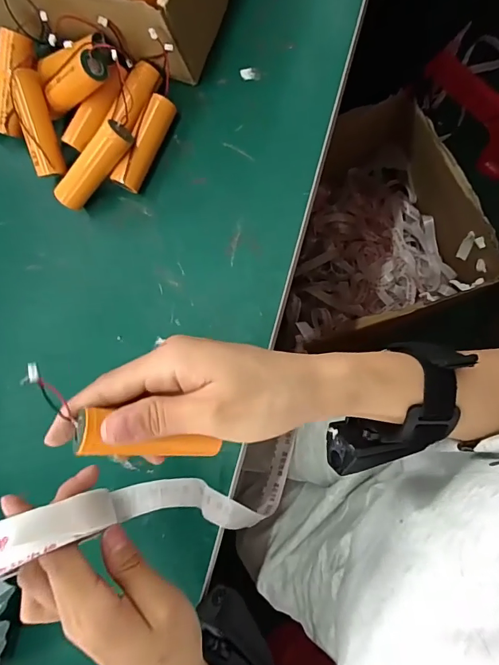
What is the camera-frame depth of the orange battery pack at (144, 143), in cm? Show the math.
Edges: (168, 98), (123, 187)
True span parallel to the image plane ≈ 7.5 cm
Apparent span = sqrt((168 - 123)^2 + (187 - 98)^2) = 100 px
Focal length ≈ 420 px
Depth = focal length * true span / apparent span = 420 * 7.5 / 100 = 31.5 cm
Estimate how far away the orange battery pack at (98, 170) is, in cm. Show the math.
Edges: (125, 126), (64, 206)
True span parallel to the image plane ≈ 7.4 cm
Apparent span = sqrt((125 - 64)^2 + (206 - 126)^2) = 101 px
Depth = focal length * true span / apparent span = 420 * 7.4 / 101 = 30.8 cm
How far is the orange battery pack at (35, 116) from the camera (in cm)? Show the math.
Edges: (19, 68), (52, 175)
True span parallel to the image plane ≈ 8.5 cm
Apparent span = sqrt((52 - 19)^2 + (175 - 68)^2) = 112 px
Depth = focal length * true span / apparent span = 420 * 8.5 / 112 = 31.9 cm
